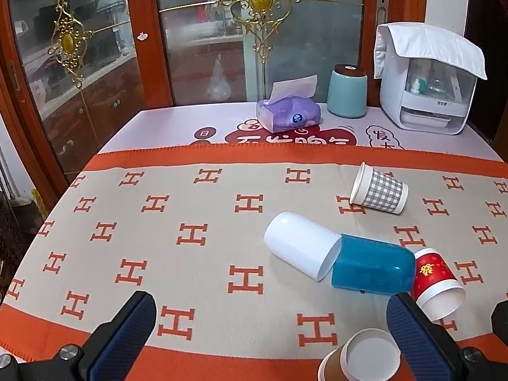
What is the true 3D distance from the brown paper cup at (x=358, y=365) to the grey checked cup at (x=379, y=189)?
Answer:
28.1 centimetres.
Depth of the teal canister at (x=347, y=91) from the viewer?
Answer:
64.4 centimetres.
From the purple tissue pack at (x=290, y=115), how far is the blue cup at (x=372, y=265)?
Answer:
43.9 centimetres.
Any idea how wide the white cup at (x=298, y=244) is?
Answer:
6.3 centimetres.
